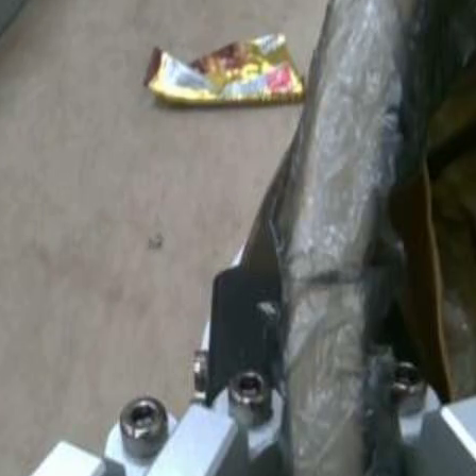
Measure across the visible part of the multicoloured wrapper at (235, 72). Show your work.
Actual span ~ 18.9 cm
Edge pixels: (146, 82), (295, 67)
Span in pixels = sqrt((295 - 146)**2 + (82 - 67)**2) = 150 px
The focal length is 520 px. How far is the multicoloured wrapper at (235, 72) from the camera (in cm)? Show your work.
Distance from the camera = focal length * actual span / span in pixels = 520 * 18.9 / 150 = 65.5 cm
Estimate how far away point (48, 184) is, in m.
0.639
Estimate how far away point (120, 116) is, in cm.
68.1
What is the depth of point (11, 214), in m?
0.623
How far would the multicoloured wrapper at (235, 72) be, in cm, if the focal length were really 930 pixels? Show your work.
Distance from the camera = focal length * actual span / span in pixels = 930 * 18.9 / 150 = 117.2 cm
